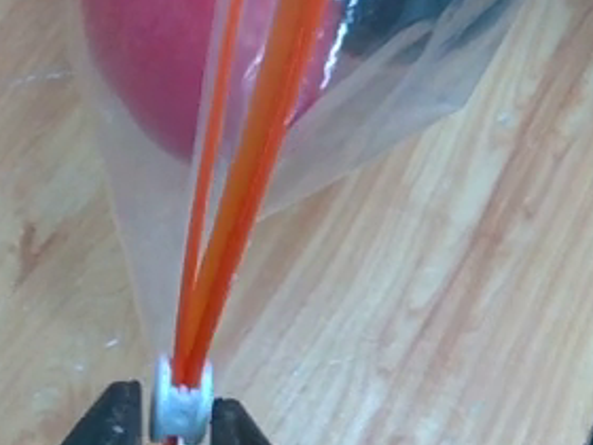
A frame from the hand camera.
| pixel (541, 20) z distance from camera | 36 centimetres |
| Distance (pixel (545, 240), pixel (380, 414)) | 9 centimetres |
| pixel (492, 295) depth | 31 centimetres |
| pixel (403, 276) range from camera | 31 centimetres |
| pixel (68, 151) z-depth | 30 centimetres |
